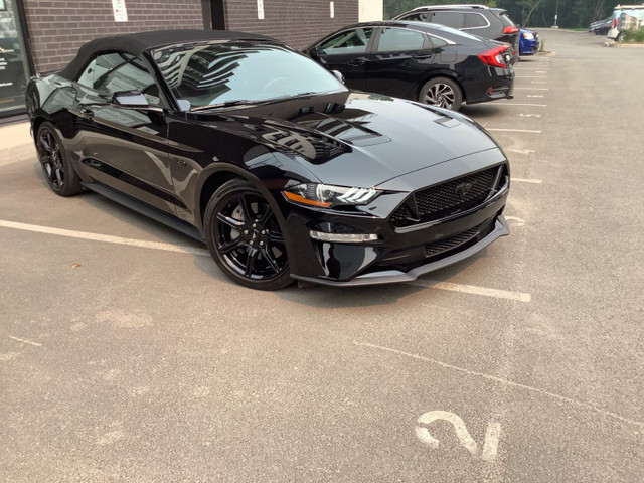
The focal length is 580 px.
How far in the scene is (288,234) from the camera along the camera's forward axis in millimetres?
3494

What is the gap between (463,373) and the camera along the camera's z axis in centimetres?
298

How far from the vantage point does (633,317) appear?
3473 mm

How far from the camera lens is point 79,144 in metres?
5.34

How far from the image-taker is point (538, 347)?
3195 millimetres

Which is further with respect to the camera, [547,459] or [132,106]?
[132,106]

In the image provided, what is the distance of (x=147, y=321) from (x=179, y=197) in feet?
3.52

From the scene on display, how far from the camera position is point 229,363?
3.11m

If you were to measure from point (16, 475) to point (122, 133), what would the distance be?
9.68 ft

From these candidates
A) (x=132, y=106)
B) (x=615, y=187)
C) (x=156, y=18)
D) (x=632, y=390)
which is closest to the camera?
(x=632, y=390)

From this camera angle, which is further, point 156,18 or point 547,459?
point 156,18

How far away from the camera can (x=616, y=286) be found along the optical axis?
3.87 metres

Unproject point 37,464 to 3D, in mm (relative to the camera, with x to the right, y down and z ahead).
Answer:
(-1185, 929, 2438)

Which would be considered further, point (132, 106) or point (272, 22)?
point (272, 22)

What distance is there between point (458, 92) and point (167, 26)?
623 cm

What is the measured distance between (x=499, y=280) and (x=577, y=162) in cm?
372

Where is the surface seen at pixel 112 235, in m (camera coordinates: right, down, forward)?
(-1.79, -0.05, 4.98)

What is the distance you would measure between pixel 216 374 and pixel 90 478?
817 mm

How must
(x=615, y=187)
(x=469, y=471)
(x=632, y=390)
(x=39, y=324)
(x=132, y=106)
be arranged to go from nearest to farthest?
(x=469, y=471) → (x=632, y=390) → (x=39, y=324) → (x=132, y=106) → (x=615, y=187)

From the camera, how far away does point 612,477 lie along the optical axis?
2299mm

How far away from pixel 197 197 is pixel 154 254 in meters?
0.79

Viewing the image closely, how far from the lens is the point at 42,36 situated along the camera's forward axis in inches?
356

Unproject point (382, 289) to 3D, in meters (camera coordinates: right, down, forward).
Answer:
(0.40, 0.32, 3.88)
